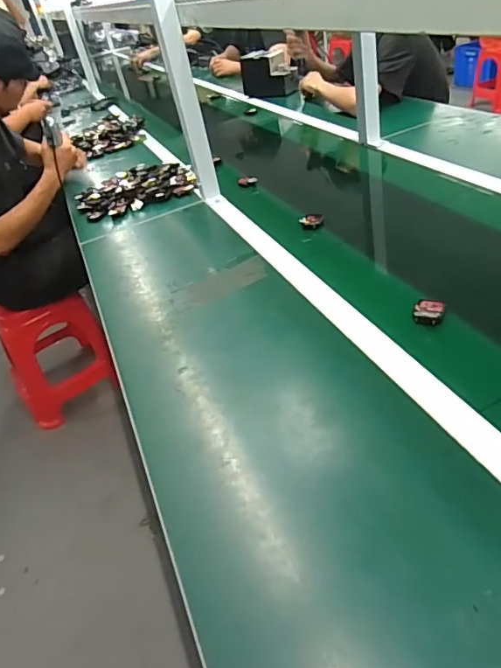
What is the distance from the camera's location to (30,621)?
1212 mm

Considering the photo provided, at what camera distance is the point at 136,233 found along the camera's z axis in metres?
1.152

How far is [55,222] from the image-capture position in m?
1.356

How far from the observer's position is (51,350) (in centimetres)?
189.3

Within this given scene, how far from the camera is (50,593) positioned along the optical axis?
1.250 meters

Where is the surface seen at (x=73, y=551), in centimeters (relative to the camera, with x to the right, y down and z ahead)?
(-44.9, 54.4, 130.1)

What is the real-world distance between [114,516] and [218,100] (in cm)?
149.7

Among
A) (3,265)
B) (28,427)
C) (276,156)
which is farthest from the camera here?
(276,156)

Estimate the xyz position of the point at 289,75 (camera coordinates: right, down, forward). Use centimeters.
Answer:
(14.0, -93.0, 169.1)

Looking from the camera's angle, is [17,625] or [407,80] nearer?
[17,625]

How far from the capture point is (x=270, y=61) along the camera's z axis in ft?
5.518

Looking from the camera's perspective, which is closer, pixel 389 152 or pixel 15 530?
pixel 389 152

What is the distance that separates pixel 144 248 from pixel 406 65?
96.7cm

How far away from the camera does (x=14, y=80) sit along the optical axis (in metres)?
1.184

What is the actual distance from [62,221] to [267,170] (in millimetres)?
1490

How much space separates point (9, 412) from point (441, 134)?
1.688m

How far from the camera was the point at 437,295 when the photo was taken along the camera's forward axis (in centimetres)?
135.6

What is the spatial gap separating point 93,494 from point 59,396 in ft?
1.311

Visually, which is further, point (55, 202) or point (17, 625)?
point (55, 202)

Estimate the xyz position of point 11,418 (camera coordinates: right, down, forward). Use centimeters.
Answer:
(-85.2, 29.4, 178.3)

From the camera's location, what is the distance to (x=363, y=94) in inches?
44.16

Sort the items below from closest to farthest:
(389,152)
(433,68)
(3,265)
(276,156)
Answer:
1. (389,152)
2. (3,265)
3. (433,68)
4. (276,156)

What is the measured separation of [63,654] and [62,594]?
124mm
